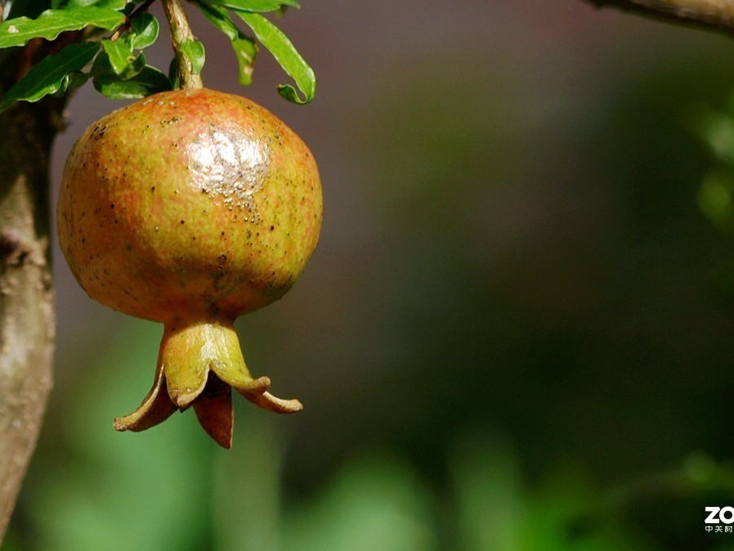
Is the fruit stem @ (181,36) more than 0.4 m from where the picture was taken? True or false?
False.
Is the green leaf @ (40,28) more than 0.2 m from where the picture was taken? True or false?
True.
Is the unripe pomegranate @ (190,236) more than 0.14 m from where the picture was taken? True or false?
True.
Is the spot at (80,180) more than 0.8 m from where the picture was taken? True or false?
False.
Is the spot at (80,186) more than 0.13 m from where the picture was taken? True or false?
True.
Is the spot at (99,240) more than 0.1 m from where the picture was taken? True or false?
True.
